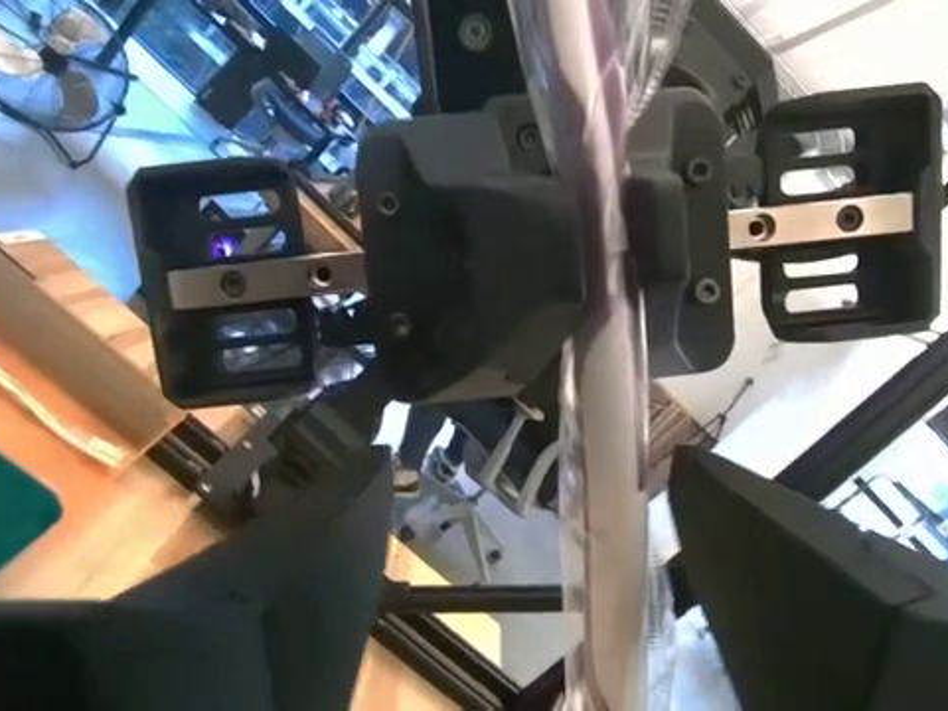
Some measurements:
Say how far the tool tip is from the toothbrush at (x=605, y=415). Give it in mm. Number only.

30

